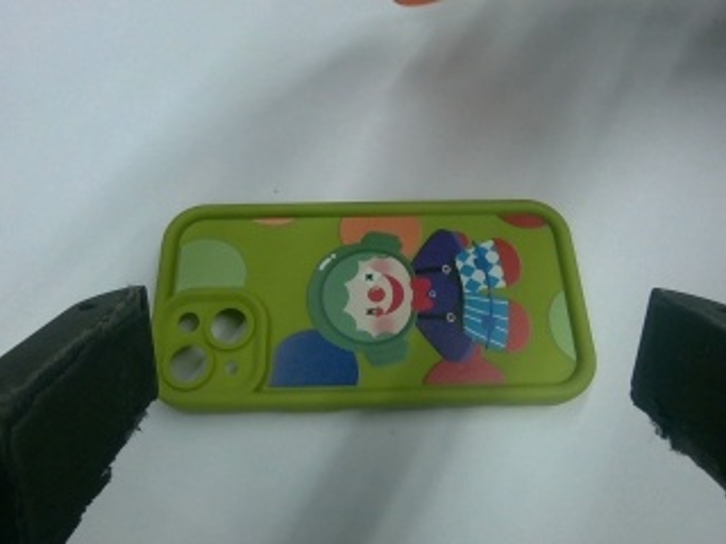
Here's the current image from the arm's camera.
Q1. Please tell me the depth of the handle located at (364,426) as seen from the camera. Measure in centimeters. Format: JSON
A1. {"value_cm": null}

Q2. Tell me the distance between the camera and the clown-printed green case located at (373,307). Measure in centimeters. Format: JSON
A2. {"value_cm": 17.3}

